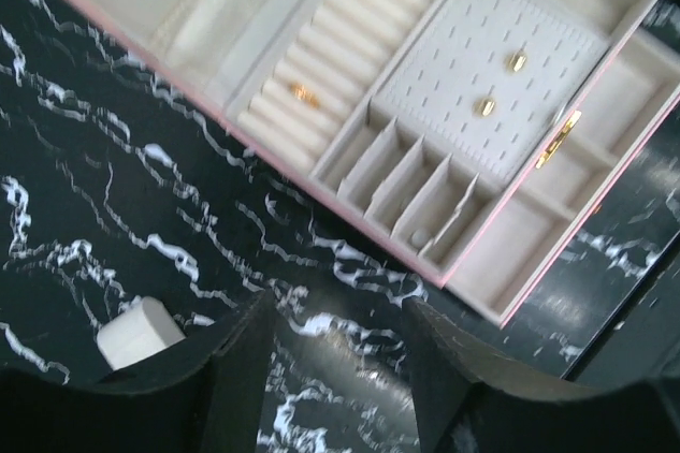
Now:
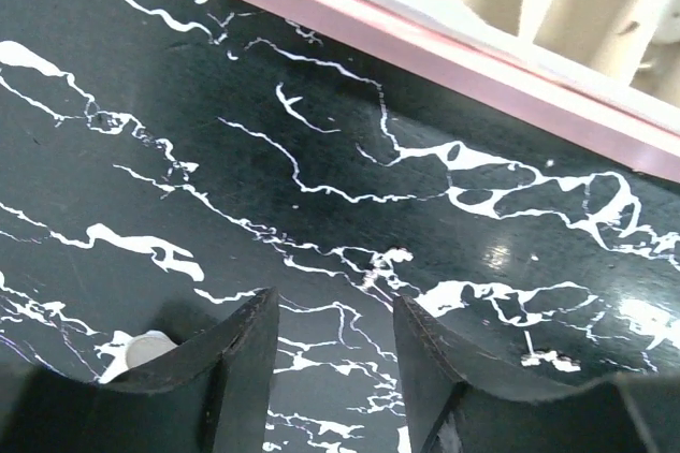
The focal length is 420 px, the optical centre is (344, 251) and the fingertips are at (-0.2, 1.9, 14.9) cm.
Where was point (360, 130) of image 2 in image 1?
[299, 224]
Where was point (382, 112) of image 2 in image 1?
[311, 219]
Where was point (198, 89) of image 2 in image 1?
[230, 186]
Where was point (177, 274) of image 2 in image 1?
[184, 273]
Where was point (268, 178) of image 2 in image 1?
[249, 235]
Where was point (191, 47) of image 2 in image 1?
[234, 170]
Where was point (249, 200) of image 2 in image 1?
[236, 243]
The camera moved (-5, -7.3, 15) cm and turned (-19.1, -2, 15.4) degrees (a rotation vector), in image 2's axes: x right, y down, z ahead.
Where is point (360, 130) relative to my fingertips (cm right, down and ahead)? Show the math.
Same point in image 1: (299, 224)
Lens distortion: small
Corrected for the turn = (299, 224) rotated by (19.1, 2, -15.4) degrees = (285, 89)
Disparity in x = 285 - 360 = -75 px
Pixels from centre = 285 - 344 = -59 px
Depth = (focal length · move right - pixels from centre · move ahead) / disparity = (420 · (-5) - (-59) · 15) / (-75) = (-2100 - (-885)) / (-75) = -1215 / (-75) = 16.2 cm
Right of the camera = (x - centre x) · depth / focal length = (360 - 344) · 16.2 / 420 = 0.6 cm
Down from the camera = (y - centre y) · depth / focal length = (130 - 251) · 16.2 / 420 = -4.7 cm
From the fingertips = (right, down, depth) - fingertips = (0.6, -4.7, 16.2) - (-0.2, 1.9, 14.9) = (0.8, -6.6, 1.3) cm
Between the fingers? no
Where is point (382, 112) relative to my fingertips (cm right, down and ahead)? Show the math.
Same point in image 1: (311, 219)
Lens distortion: small
Corrected for the turn = (311, 219) rotated by (19.1, 2, -15.4) degrees = (296, 80)
Disparity in x = 296 - 382 = -86 px
Pixels from centre = 296 - 344 = -48 px
Depth = (focal length · move right - pixels from centre · move ahead) / disparity = (420 · (-5) - (-48) · 15) / (-86) = (-2100 - (-720)) / (-86) = -1380 / (-86) = 16.0 cm
Right of the camera = (x - centre x) · depth / focal length = (382 - 344) · 16.0 / 420 = 1.4 cm
Down from the camera = (y - centre y) · depth / focal length = (112 - 251) · 16.0 / 420 = -5.3 cm
From the fingertips = (right, down, depth) - fingertips = (1.4, -5.3, 16.0) - (-0.2, 1.9, 14.9) = (1.6, -7.2, 1.1) cm
Between the fingers? no
